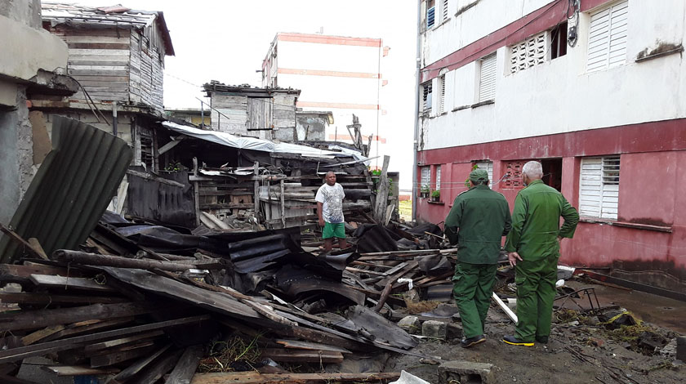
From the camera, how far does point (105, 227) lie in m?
4.92

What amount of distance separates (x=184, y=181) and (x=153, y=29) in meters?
7.26

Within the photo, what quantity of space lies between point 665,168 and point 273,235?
6.72 metres

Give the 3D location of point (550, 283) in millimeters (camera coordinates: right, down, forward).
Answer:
(2360, 1038, 4926)

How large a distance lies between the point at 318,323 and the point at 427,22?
1495cm

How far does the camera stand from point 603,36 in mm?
8891

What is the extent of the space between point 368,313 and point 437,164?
11376 mm

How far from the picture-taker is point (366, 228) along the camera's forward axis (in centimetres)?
954

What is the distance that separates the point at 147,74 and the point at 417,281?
532 inches

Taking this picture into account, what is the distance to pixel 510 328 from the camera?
5586 mm

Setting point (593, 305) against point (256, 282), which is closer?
point (256, 282)

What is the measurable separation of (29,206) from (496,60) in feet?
38.7

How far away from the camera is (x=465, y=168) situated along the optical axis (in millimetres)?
13828

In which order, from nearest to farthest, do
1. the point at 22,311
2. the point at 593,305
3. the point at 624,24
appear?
the point at 22,311 < the point at 593,305 < the point at 624,24

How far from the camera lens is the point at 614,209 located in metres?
8.59

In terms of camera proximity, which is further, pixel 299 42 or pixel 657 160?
pixel 299 42

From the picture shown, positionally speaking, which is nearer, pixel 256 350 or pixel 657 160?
pixel 256 350

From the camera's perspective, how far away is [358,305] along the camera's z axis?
17.3ft

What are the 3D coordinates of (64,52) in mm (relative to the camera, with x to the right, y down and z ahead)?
(-3563, -1779, 5520)

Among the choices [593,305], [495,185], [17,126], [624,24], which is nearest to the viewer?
[17,126]

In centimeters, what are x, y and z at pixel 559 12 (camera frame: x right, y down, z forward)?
(498, -413, 996)

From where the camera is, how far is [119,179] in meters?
4.42

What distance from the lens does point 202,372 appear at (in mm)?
3689
